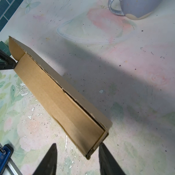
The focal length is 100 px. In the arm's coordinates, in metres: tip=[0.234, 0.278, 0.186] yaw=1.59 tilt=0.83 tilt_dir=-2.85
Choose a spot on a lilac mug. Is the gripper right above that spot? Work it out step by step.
Lilac mug: at (137, 7)
Spot straight below the gripper: (81, 143)
Error right in the image ≈ 0.133 m
Error up in the image ≈ 0.291 m
Image right, in the arm's axes = (cos(yaw), sin(yaw)) = (cos(1.59), sin(1.59)) = (-0.019, 1.000)
Image up, in the arm's axes = (-sin(yaw), cos(yaw)) = (-1.000, -0.019)
Move = error right × image right + error up × image up = 0.133 × (-0.019, 1.000) + 0.291 × (-1.000, -0.019) = (-0.294, 0.127) m
Target = tip + move = (0.234, 0.278) + (-0.294, 0.127) = (-0.060, 0.405) m
Length of the move = √((-0.294)² + 0.127²) = 0.320 m
Lined up (within 0.02 m)? 0.320 ≥ 0.02, so no
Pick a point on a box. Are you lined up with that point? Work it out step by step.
Box: at (55, 97)
Spot straight below the gripper: (81, 143)
Error right in the image ≈ -0.037 m
Error up in the image ≈ 0.057 m
Image right, in the arm's axes = (cos(yaw), sin(yaw)) = (cos(1.59), sin(1.59)) = (-0.019, 1.000)
Image up, in the arm's axes = (-sin(yaw), cos(yaw)) = (-1.000, -0.019)
Move = error right × image right + error up × image up = -0.037 × (-0.019, 1.000) + 0.057 × (-1.000, -0.019) = (-0.056, -0.038) m
Target = tip + move = (0.234, 0.278) + (-0.056, -0.038) = (0.178, 0.240) m
Length of the move = √((-0.056)² + (-0.038)²) = 0.068 m
Lined up (within 0.02 m)? 0.068 ≥ 0.02, so no
